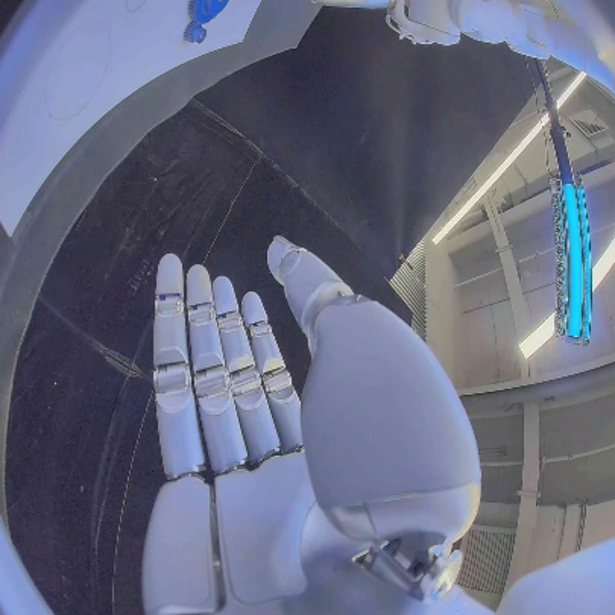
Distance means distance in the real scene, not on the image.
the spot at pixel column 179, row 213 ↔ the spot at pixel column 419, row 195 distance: 120.1 cm.
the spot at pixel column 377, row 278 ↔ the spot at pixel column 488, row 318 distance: 202.5 cm.
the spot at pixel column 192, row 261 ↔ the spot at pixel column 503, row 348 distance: 298.9 cm.
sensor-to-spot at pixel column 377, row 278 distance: 117.8 cm.
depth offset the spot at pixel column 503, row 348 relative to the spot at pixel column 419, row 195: 71.2 cm.
